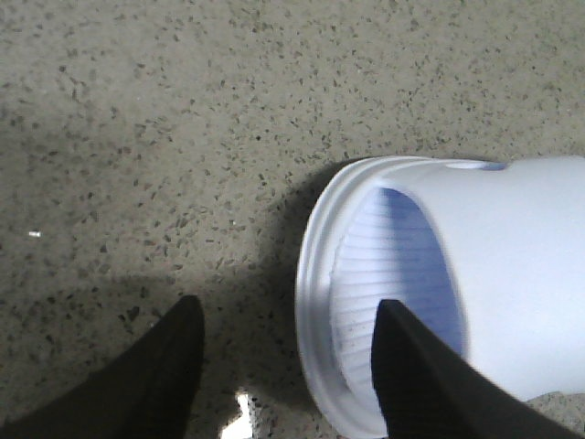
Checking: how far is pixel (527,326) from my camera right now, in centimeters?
~13.9 cm
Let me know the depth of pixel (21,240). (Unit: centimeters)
~12.6 cm
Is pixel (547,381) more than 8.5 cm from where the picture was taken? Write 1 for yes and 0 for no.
1
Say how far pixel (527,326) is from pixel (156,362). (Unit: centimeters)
~11.3 cm
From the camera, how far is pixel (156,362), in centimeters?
~8.0 cm
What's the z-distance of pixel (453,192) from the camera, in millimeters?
~147 mm
